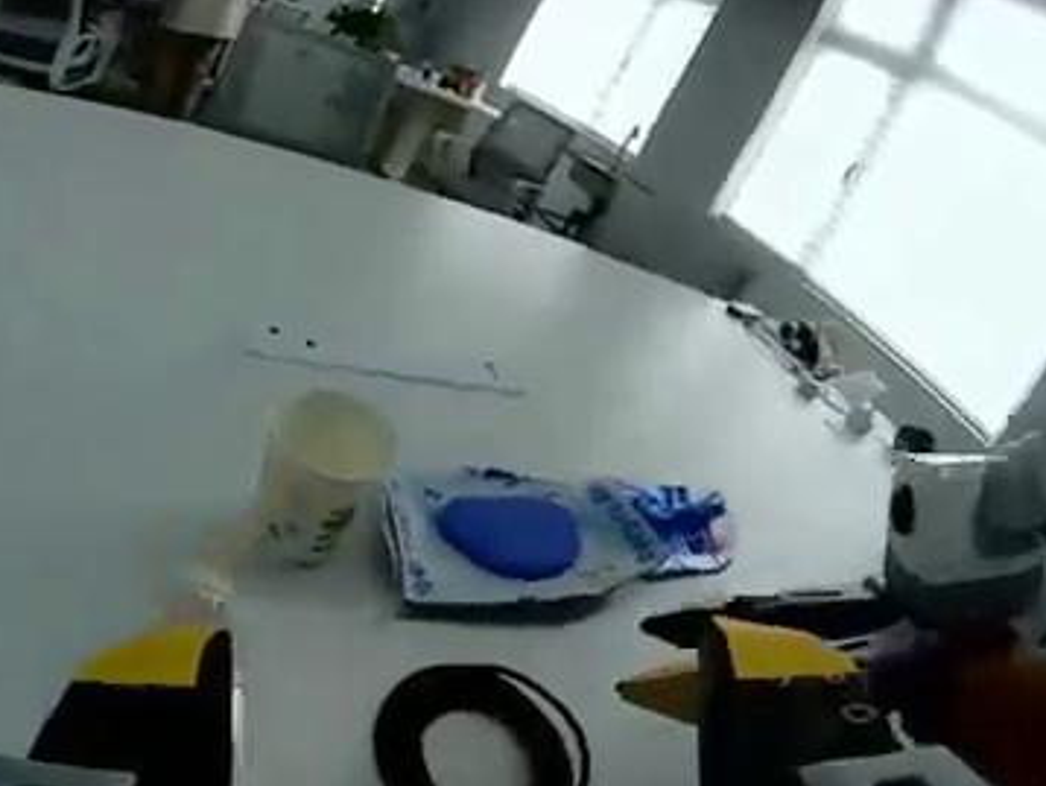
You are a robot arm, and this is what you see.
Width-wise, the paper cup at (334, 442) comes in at 5.5 cm.
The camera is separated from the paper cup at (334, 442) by 31.8 cm.
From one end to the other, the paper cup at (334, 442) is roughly 9.5 cm.
